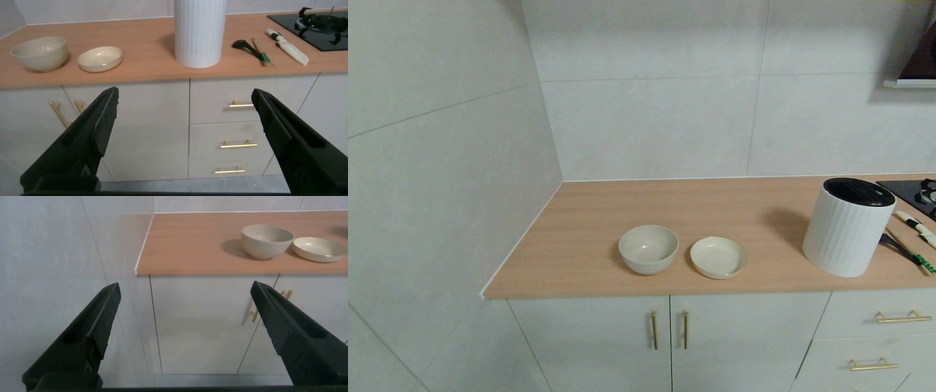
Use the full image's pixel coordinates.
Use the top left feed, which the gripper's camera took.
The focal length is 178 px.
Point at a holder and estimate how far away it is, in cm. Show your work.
Position in the image: (199, 31)
Endpoints: (174, 34), (223, 34)
Span in the image = 223 - 174 = 49 px
Physical span ~ 11.9 cm
Depth = focal length * physical span / span in the image = 178 * 11.9 / 49 = 43.2 cm
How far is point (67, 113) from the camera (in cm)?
53.9
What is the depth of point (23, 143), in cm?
63.3
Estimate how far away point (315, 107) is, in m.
0.555
